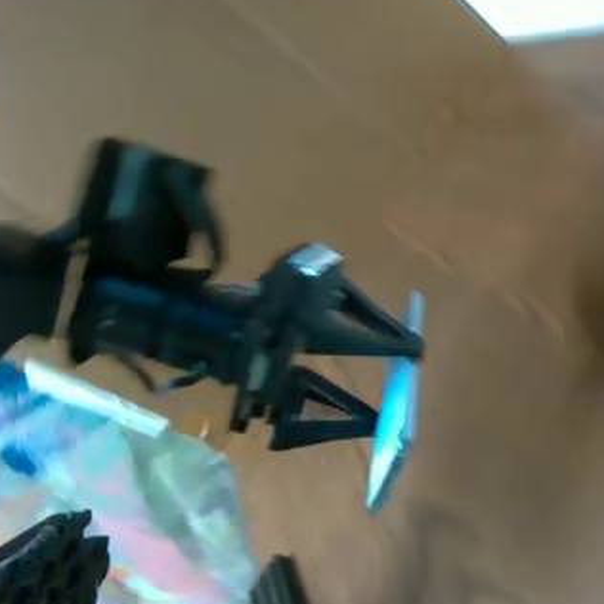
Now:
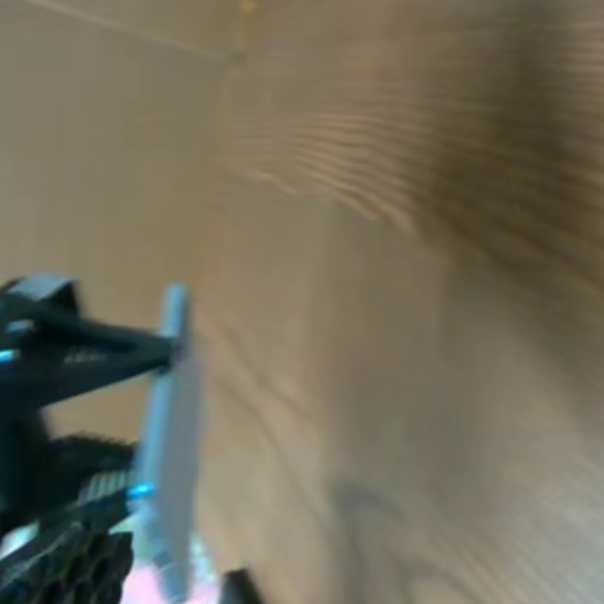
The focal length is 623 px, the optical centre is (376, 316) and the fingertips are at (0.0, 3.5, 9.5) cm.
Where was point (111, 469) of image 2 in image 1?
[327, 401]
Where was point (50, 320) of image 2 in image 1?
[355, 297]
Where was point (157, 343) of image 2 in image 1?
[414, 338]
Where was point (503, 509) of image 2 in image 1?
[580, 556]
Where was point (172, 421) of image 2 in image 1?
[418, 397]
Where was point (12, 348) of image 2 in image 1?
[335, 309]
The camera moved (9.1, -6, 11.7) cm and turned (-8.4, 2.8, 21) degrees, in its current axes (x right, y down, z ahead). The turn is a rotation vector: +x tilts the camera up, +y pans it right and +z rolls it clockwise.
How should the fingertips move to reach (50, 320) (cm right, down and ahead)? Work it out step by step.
Match in image 1: (355, 297)
Lens distortion: small
With the camera's turn undone = (355, 297) rotated by (8.4, -2.8, -21) degrees = (302, 221)
Shift in x = 302 - 50 = 252 px
Pixels from centre = 302 - 376 = -74 px
Depth = (focal length * move right - pixels from centre * move ahead) / shift = (623 * 9.1 - (-74) * 11.7) / 252 = (5669.3 - (-865.8)) / 252 = 6535.1 / 252 = 25.9 cm
Right of the camera = (x - centre x) * depth / focal length = (50 - 376) * 25.9 / 623 = -13.6 cm
Down from the camera = (y - centre y) * depth / focal length = (320 - 316) * 25.9 / 623 = 0.2 cm
From the fingertips = (right, down, depth) - fingertips = (-13.6, 0.2, 25.9) - (0.0, 3.5, 9.5) = (-13.6, -3.3, 16.4) cm
Between the fingers? no
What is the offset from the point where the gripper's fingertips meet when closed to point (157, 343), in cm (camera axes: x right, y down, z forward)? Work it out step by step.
Match in image 1: (414, 338)
Lens distortion: small
With the camera's turn undone = (414, 338) rotated by (8.4, -2.8, -21) degrees = (373, 239)
Shift in x = 373 - 157 = 216 px
Pixels from centre = 373 - 376 = -3 px
Depth = (focal length * move right - pixels from centre * move ahead) / shift = (623 * 9.1 - (-3) * 11.7) / 216 = (5669.3 - (-35.1)) / 216 = 5704.4 / 216 = 26.4 cm
Right of the camera = (x - centre x) * depth / focal length = (157 - 376) * 26.4 / 623 = -9.3 cm
Down from the camera = (y - centre y) * depth / focal length = (343 - 316) * 26.4 / 623 = 1.1 cm
From the fingertips = (right, down, depth) - fingertips = (-9.3, 1.1, 26.4) - (0.0, 3.5, 9.5) = (-9.3, -2.4, 16.9) cm
Between the fingers? no
